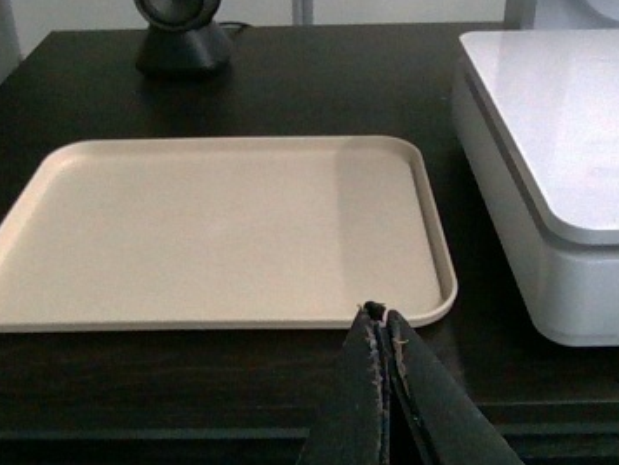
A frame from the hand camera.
distance from the beige tray located at <91, 248> to pixel <46, 258> is roughly 3 centimeters
distance from pixel <317, 293> to pixel <567, 443> is roughly 16 centimeters
distance from pixel <550, 220> to pixel <226, 270> is roughly 21 centimeters
distance from pixel <192, 60> to pixel <590, 464> is roughly 53 centimeters
From the lens, pixel <317, 293> is about 44 centimeters away.
